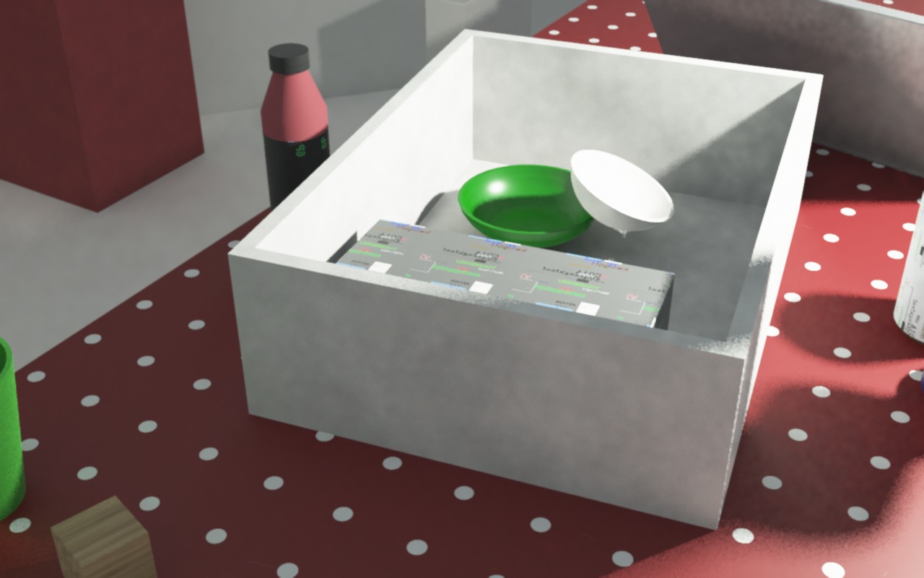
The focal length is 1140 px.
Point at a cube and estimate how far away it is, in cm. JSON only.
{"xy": [104, 544], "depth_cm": 58.5}
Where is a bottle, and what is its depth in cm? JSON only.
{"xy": [292, 122], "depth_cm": 84.9}
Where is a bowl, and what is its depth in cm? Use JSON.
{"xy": [525, 205], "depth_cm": 94.8}
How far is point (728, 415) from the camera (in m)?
0.600
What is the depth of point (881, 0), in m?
1.407
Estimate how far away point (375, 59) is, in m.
3.305
